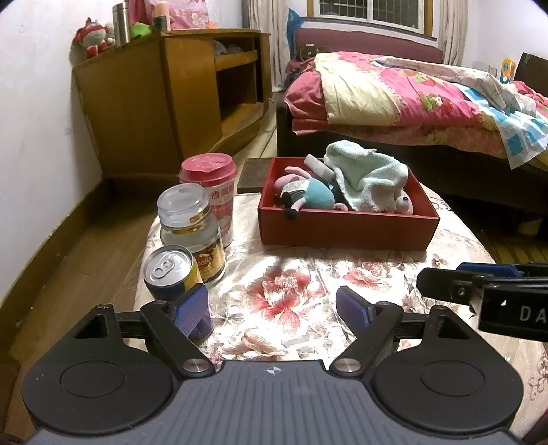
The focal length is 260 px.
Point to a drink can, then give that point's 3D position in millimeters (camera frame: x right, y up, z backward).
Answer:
[171,274], at (-94, -40, -222)

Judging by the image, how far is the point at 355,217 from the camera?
1.177 ft

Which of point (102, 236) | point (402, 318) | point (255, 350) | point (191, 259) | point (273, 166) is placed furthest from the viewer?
point (102, 236)

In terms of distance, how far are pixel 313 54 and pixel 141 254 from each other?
7.976ft

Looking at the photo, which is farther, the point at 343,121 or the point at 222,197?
the point at 343,121

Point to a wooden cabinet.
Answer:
(164, 103)

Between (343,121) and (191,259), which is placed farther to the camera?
(343,121)

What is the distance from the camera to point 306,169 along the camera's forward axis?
0.504 metres

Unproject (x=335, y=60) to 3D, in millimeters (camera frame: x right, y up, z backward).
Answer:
(335, 938, -1153)

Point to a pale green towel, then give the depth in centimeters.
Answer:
(366, 175), 39.1 centimeters

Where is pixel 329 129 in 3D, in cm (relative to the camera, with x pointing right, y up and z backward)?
(14.2, 26.0, -61.1)

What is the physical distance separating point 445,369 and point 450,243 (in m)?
0.441

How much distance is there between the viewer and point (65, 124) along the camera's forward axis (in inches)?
26.13

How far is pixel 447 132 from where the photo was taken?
0.546m

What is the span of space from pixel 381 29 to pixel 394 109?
264.2 centimetres

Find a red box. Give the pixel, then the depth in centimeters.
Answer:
[346,228], 37.2 centimeters

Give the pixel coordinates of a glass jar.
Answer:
(192, 229)

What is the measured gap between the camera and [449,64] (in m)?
1.971

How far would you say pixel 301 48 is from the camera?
6.996 ft

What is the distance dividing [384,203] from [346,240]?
84 mm

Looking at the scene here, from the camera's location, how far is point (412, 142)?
583 mm

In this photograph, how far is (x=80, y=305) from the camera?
1.983ft

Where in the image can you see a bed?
(428, 103)
